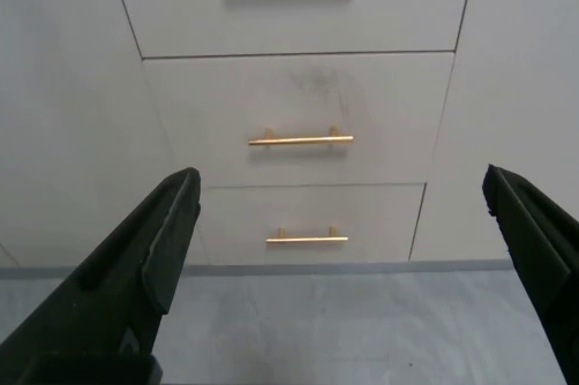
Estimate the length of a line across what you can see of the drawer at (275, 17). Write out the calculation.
True size ≈ 39.8 cm
Edge pixels: (130, 17), (460, 17)
Size in pixels = 460 - 130 = 330 px
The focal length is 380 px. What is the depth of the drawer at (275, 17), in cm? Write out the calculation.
Distance = focal length × true size / size in pixels = 380 × 39.8 / 330 = 45.8 cm
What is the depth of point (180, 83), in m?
0.505
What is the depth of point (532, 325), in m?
0.758
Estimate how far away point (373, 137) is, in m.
0.578
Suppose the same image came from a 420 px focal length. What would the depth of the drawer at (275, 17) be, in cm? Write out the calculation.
Distance = focal length × true size / size in pixels = 420 × 39.8 / 330 = 50.7 cm
